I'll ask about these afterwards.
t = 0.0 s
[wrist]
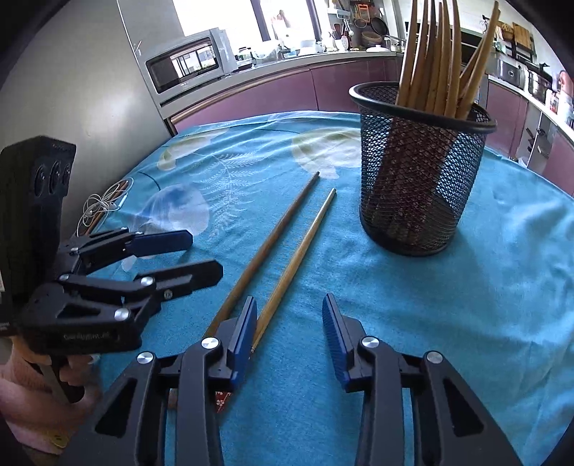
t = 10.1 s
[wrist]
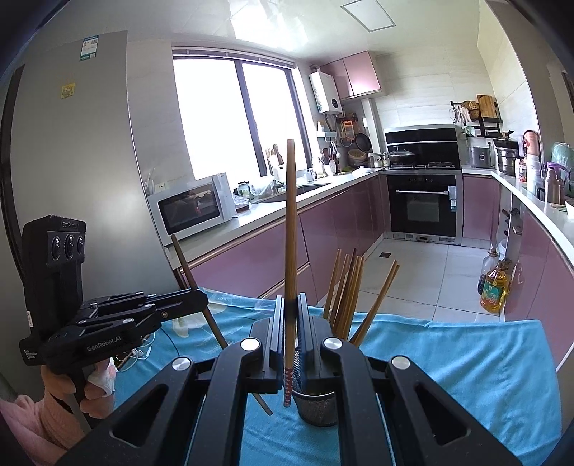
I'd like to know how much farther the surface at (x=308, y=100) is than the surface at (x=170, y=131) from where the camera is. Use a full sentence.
The additional distance from the camera to the surface at (x=308, y=100), beyond the surface at (x=170, y=131), is 96.2 cm.

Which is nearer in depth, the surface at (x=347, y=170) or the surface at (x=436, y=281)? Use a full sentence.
From the camera's viewpoint, the closer of the surface at (x=347, y=170) and the surface at (x=436, y=281) is the surface at (x=436, y=281).

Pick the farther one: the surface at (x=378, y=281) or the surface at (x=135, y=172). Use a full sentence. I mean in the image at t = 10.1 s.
Comparing the surface at (x=378, y=281) with the surface at (x=135, y=172), the object at greater depth is the surface at (x=378, y=281).

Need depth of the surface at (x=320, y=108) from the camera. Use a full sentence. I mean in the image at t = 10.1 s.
The surface at (x=320, y=108) has a depth from the camera of 218.9 cm.

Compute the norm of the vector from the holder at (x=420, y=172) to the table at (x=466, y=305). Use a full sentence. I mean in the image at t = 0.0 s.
The holder at (x=420, y=172) and the table at (x=466, y=305) are 8.9 cm apart.

